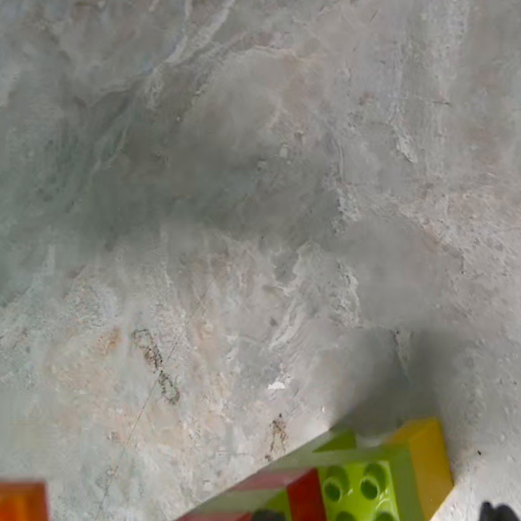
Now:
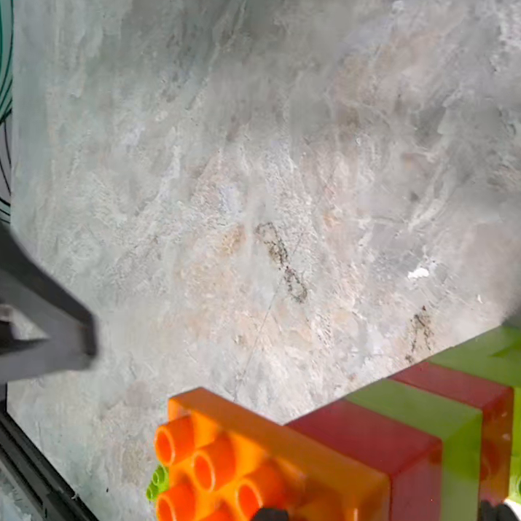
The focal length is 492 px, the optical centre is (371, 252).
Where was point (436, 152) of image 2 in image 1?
[291, 288]
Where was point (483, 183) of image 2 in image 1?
[326, 318]
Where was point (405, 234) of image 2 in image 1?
[266, 352]
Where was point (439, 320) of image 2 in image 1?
[292, 425]
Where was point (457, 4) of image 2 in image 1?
[307, 175]
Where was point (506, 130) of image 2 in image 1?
[343, 279]
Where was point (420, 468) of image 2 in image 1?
out of view
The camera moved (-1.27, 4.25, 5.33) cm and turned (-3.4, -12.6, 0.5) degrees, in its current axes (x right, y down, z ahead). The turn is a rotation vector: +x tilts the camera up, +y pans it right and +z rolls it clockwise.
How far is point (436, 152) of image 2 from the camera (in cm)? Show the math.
In image 1: (291, 288)
Lens distortion: small, but non-square pixels can throw off triangulation
Depth ≈ 21.1 cm
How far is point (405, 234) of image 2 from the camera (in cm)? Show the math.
In image 1: (266, 352)
Lens distortion: small, but non-square pixels can throw off triangulation
Depth ≈ 22.3 cm
